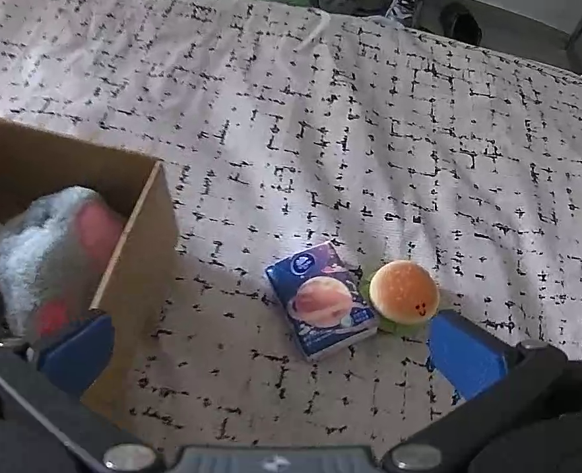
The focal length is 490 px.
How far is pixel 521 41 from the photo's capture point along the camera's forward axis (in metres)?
1.355

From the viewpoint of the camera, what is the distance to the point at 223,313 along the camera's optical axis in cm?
31.9

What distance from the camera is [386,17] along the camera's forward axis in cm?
121.8

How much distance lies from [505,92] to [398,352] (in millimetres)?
322

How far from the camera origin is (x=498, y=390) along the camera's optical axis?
0.081 meters

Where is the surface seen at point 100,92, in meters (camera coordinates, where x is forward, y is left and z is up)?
(0.405, 0.171, 0.128)

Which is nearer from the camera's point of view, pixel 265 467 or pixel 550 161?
pixel 265 467

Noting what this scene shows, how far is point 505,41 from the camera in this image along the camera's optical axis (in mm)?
1334

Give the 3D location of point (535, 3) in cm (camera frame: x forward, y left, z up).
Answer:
(132.7, -80.8, 73.9)

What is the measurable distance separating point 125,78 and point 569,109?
487 millimetres

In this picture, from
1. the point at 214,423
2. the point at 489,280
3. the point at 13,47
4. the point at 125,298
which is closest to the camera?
the point at 125,298

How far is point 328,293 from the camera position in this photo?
31.5 centimetres

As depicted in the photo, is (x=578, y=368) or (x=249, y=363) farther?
(x=249, y=363)

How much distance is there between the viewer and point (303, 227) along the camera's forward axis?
0.369 meters

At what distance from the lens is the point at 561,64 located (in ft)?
4.465

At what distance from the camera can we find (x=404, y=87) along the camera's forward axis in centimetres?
47.9

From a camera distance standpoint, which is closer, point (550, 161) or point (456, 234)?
point (456, 234)

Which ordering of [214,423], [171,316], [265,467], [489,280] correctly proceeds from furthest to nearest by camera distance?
[489,280]
[171,316]
[214,423]
[265,467]

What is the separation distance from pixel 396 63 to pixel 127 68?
27.8 cm

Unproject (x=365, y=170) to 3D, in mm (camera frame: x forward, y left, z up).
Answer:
(408, -63, 55)

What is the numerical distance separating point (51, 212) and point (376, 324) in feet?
0.681

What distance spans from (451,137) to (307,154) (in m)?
0.152

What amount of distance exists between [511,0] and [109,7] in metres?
1.359
